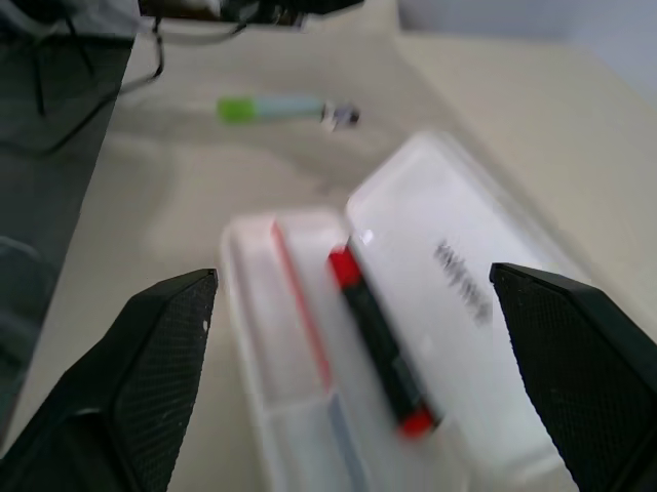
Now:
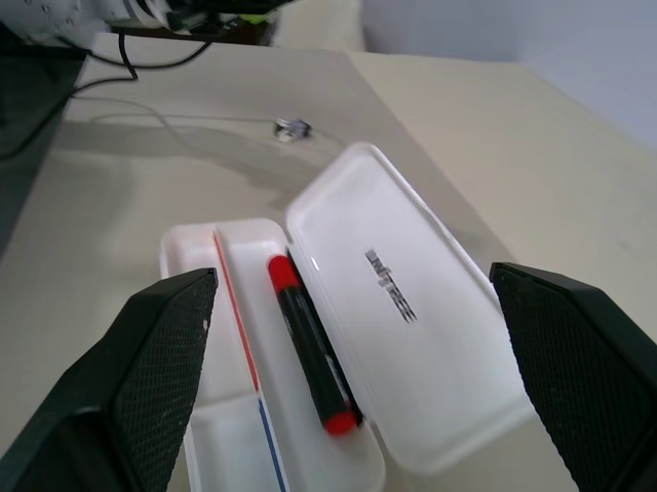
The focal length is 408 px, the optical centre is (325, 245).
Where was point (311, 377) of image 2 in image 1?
[384, 376]
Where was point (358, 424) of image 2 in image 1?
[435, 427]
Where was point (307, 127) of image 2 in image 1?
[355, 114]
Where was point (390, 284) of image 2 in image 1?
[464, 280]
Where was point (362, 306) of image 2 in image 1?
[433, 303]
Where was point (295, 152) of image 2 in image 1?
[341, 139]
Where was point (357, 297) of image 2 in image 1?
[427, 293]
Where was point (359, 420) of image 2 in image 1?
[436, 423]
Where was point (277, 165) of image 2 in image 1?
[328, 153]
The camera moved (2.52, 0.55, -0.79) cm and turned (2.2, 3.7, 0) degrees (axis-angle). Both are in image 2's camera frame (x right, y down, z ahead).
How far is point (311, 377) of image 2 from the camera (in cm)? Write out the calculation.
Match in image 1: (384, 376)
Lens distortion: small
Without the rotation = (384, 376) rotated by (-2.2, -3.7, 0) degrees = (358, 392)
Disparity in x = 358 - 311 = 47 px
Pixels from centre = 358 - 325 = 33 px
Depth = (focal length × move right - pixels from centre × move ahead) / disparity = (408 × 2.52 - 33 × (-0.79)) / 47 = (1028.16 - (-26.07)) / 47 = 1054.23 / 47 = 22.4 cm
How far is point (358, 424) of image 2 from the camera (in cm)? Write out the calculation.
Match in image 1: (435, 427)
Lens distortion: small
Without the rotation = (435, 427) rotated by (-2.2, -3.7, 0) degrees = (409, 443)
Disparity in x = 409 - 358 = 51 px
Pixels from centre = 409 - 325 = 84 px
Depth = (focal length × move right - pixels from centre × move ahead) / disparity = (408 × 2.52 - 84 × (-0.79)) / 51 = (1028.16 - (-66.36)) / 51 = 1094.52 / 51 = 21.5 cm
